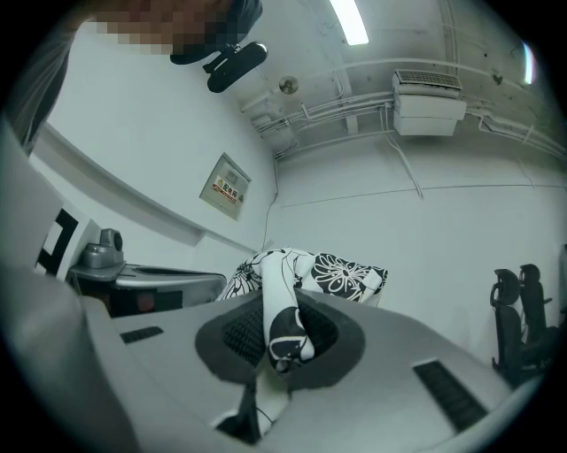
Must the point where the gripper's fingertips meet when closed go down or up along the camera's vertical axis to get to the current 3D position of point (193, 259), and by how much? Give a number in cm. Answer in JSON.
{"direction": "down", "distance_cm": 22.3}

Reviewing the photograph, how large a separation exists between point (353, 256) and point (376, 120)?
1771mm

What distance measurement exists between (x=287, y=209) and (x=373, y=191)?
0.990 metres

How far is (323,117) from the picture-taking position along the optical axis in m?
1.365

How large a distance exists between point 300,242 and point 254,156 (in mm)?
1330

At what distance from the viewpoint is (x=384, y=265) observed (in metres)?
0.918

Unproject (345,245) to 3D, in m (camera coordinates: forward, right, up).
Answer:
(1.141, 0.558, -0.184)

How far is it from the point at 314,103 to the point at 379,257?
1849 mm

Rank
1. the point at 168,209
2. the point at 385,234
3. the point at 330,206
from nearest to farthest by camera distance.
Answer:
the point at 168,209, the point at 385,234, the point at 330,206

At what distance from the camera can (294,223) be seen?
1.498m

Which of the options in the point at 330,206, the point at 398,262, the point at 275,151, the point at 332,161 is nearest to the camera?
the point at 398,262

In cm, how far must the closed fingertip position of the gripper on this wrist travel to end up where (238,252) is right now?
134.1

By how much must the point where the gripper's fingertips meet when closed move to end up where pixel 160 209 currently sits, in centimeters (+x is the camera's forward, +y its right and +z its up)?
(61.5, -84.0, 16.3)

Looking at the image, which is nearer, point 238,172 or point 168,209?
point 168,209

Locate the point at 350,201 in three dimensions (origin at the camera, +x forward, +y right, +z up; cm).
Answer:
(129.8, 68.7, 25.0)

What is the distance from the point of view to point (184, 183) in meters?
0.861

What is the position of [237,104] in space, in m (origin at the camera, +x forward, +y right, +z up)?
(1.284, -0.580, 1.507)

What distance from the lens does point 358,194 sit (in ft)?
4.216

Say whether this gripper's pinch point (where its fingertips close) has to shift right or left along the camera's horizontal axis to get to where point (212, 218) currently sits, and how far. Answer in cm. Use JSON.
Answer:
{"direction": "left", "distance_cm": 61.4}

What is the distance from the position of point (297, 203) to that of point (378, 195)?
90.6 centimetres

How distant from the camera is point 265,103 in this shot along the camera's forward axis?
1270mm

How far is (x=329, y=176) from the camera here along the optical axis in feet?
5.106

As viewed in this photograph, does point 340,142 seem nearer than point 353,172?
No

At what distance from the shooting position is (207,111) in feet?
3.417

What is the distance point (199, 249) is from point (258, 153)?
152.0 centimetres

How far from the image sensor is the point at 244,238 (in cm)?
139.6

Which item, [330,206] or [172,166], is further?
[330,206]
